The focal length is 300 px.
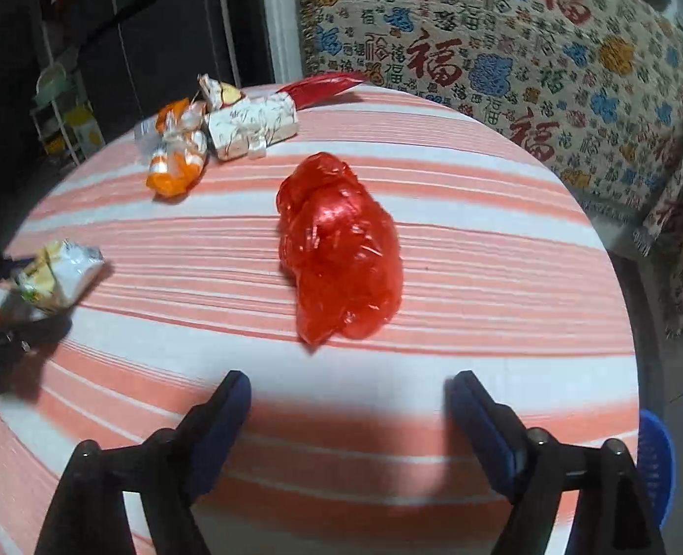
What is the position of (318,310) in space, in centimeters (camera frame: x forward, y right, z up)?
(11.9, -0.9, -1.3)

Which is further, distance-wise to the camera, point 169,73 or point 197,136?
point 169,73

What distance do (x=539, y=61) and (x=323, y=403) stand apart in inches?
26.80

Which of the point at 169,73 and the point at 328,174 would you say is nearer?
the point at 328,174

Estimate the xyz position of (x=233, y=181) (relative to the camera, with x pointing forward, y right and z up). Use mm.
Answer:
(203, -78, 70)

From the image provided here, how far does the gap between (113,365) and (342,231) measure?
13.6 centimetres

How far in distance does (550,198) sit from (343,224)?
0.572 feet

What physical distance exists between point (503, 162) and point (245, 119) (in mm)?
212

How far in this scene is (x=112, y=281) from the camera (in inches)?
6.09

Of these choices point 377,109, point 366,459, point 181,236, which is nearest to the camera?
point 366,459

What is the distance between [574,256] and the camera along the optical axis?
0.150 m

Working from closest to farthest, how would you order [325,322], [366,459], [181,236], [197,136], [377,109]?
[366,459] < [325,322] < [181,236] < [197,136] < [377,109]

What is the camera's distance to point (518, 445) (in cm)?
6.3

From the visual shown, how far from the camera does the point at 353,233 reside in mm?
116

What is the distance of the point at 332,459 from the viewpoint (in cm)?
9.8

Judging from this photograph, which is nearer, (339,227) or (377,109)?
(339,227)

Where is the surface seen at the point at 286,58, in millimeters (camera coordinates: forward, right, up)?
(534, -126, 485)

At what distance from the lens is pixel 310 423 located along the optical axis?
10.7 centimetres

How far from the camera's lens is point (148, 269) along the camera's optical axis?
15.8cm

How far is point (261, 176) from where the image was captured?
20.4 cm

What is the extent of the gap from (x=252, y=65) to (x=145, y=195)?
0.537 meters

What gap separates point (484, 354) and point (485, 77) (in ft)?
1.984

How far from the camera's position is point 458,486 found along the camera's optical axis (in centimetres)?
8.7
